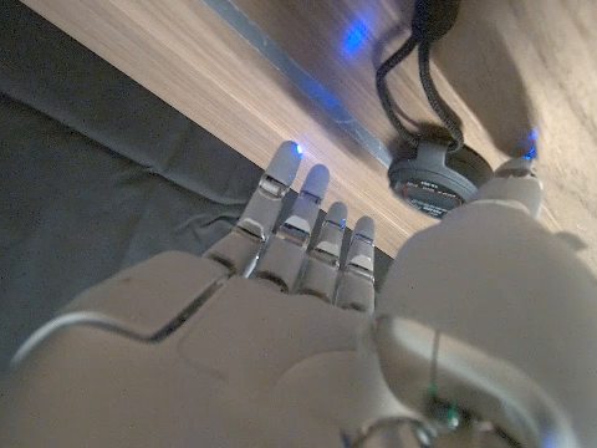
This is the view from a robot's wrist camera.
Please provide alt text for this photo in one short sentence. A pale robotic hand extends its fingers over a wooden surface beside dark fabric.
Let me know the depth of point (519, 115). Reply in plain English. About 9.5 cm from the camera.
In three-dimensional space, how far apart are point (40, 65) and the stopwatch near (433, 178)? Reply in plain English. My estimate is 40.3 cm.
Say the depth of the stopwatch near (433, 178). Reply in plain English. The depth is 12.5 cm.
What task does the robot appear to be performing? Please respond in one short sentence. The robot hand appears to be reaching for a round black object with a cord, or handling it.
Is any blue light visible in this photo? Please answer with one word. Yes
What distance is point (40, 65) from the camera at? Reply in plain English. Close to 32.5 cm.
